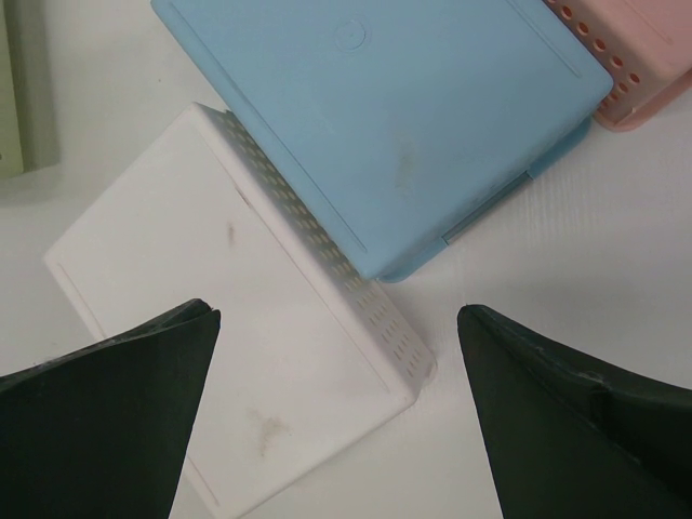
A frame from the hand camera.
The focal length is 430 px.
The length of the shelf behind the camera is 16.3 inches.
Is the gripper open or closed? The gripper is open.
Is the pink container at 638,54 set back farther from the camera than the surface at 49,338? (yes/no) no
what is distance between the point at 400,119 and the white container at 265,324
Report lengths in metres. Answer in a sentence. The point at 400,119 and the white container at 265,324 are 0.167 m apart.
Tell me the distance from the camera to the point at 400,119. Report lengths in metres. Answer in a sentence. From the lens, the point at 400,119 is about 0.273 m away.
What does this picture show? A gripper's two dark fingers are above a pale surface with white, blue and pink plastic containers lying upside down, and part of a light green object at the left edge.
From where the camera stands, is the surface at 657,416 or the white container at 265,324 closer? Answer in a sentence. When the surface at 657,416 and the white container at 265,324 are compared by distance to the camera, the closer is the surface at 657,416.
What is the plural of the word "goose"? The plural of "goose" is "geese".
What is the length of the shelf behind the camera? 16.3 inches.
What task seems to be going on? Picking up or sorting plastic containers.
